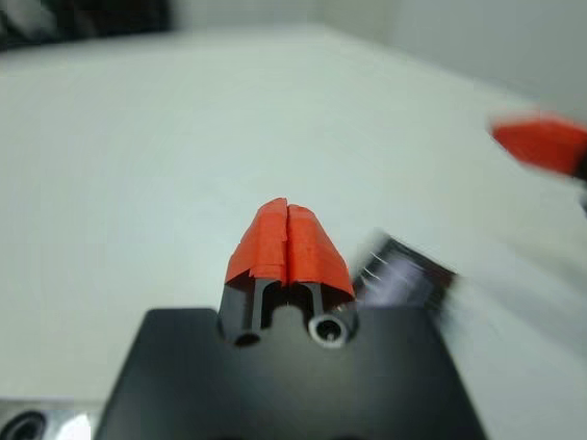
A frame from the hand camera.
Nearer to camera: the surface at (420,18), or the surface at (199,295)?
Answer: The surface at (199,295).
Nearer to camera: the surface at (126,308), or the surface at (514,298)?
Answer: The surface at (126,308).
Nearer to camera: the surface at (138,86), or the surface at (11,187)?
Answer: The surface at (11,187).
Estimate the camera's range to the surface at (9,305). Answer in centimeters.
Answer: 15.9 cm.
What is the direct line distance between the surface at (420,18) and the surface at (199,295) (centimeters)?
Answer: 87.2 cm.
